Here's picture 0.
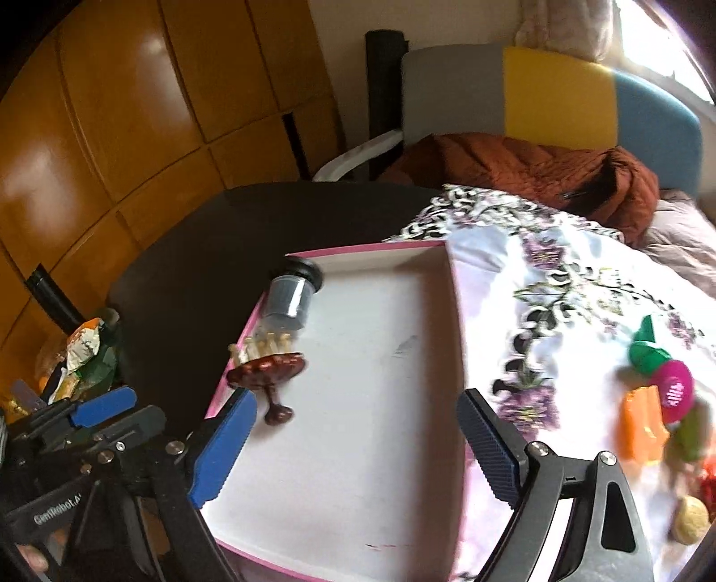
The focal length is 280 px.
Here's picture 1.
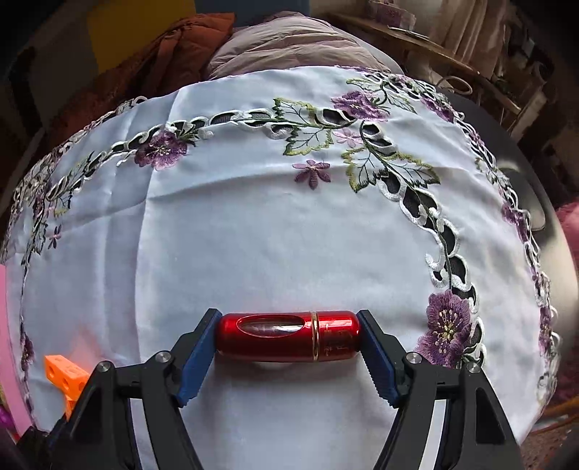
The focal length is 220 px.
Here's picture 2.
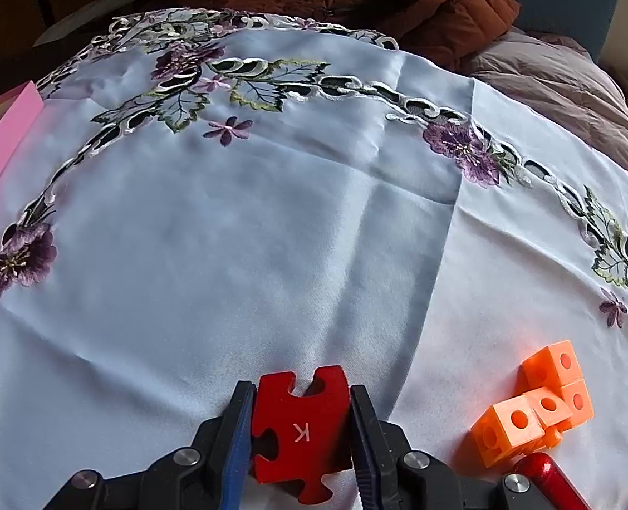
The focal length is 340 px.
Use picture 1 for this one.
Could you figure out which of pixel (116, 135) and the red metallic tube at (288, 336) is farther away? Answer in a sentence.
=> In terms of distance to the camera, between pixel (116, 135) and the red metallic tube at (288, 336) the larger belongs to pixel (116, 135).
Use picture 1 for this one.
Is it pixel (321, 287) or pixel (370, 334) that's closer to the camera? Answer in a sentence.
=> Of pixel (321, 287) and pixel (370, 334), the camera is closer to pixel (370, 334).
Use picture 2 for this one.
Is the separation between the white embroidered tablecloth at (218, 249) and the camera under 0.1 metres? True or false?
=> false
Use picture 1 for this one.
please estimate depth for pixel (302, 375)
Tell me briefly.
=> The distance between the lens and pixel (302, 375) is 0.108 metres.
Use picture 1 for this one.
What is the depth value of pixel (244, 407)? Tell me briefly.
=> The range from the camera to pixel (244, 407) is 0.099 metres.
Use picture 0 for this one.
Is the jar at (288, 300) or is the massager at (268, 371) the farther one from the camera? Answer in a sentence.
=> Seen from the camera, of the jar at (288, 300) and the massager at (268, 371) the further one is the jar.
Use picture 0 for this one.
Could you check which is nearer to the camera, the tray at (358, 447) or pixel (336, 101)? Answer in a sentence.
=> Comparing the tray at (358, 447) and pixel (336, 101), the smaller distance from the camera belongs to the tray at (358, 447).
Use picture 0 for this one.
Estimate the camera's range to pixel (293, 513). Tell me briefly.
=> Pixel (293, 513) lies at roughly 0.151 metres from the camera.
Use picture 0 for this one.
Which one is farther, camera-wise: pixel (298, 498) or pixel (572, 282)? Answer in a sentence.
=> When pixel (298, 498) and pixel (572, 282) are compared by camera distance, the farther is pixel (572, 282).
